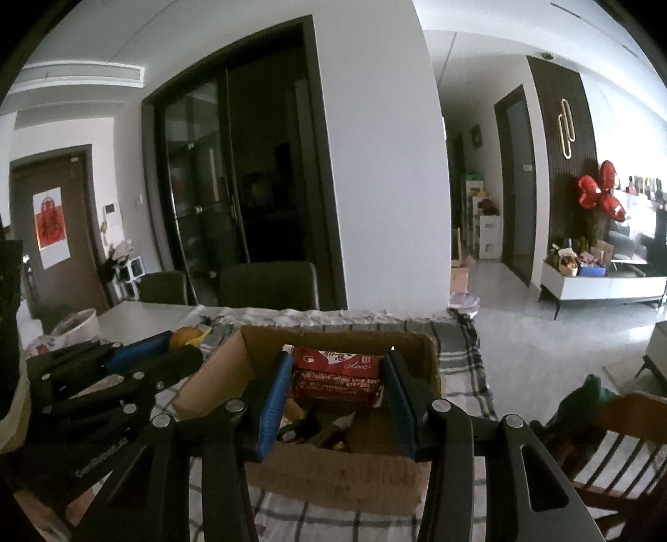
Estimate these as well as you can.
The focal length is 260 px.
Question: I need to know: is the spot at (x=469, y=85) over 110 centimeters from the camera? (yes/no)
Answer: yes

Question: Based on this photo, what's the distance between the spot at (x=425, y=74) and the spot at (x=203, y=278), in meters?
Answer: Close to 2.094 meters.

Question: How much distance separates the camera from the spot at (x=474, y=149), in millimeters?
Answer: Somewhere near 3322 millimeters.

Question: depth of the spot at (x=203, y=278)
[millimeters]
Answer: Roughly 1903 millimeters.

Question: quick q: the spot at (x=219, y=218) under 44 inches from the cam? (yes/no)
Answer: no

